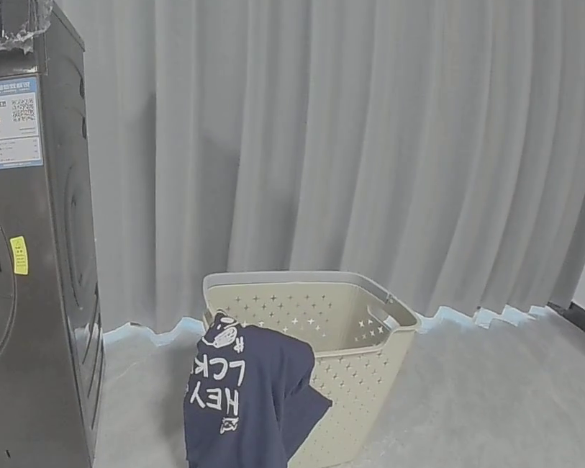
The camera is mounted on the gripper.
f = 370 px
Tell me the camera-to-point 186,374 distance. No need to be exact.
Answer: 95 centimeters
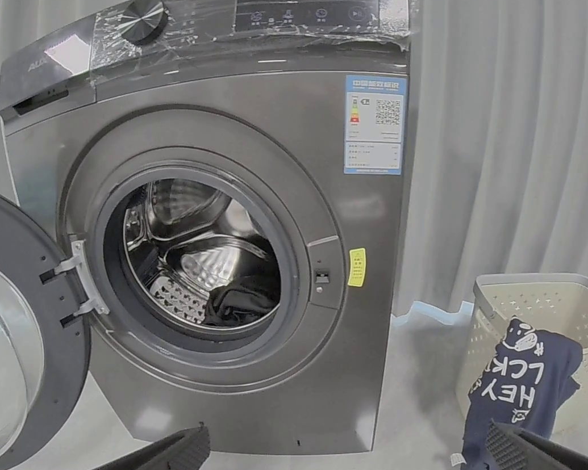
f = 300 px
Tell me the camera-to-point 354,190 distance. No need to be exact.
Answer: 34 centimeters
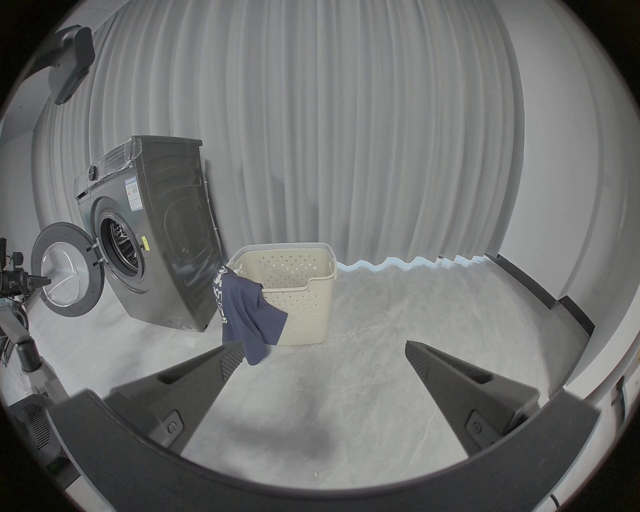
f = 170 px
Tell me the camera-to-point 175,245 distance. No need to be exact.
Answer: 54 centimeters
